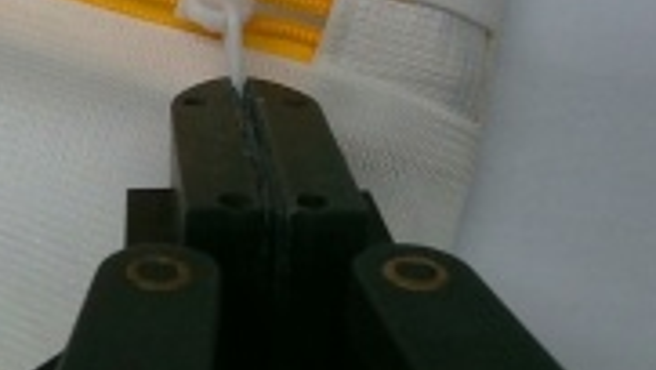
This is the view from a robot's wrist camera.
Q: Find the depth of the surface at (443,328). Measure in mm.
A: Maybe 67 mm.
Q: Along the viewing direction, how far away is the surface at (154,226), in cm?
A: About 9 cm.
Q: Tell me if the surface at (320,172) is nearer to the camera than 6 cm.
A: Nope.
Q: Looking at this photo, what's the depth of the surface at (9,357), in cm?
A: Estimated at 12 cm.
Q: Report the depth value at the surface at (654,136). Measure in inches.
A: Looks like 5 in.
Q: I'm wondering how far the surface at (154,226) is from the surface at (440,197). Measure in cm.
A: Best guess: 5 cm.
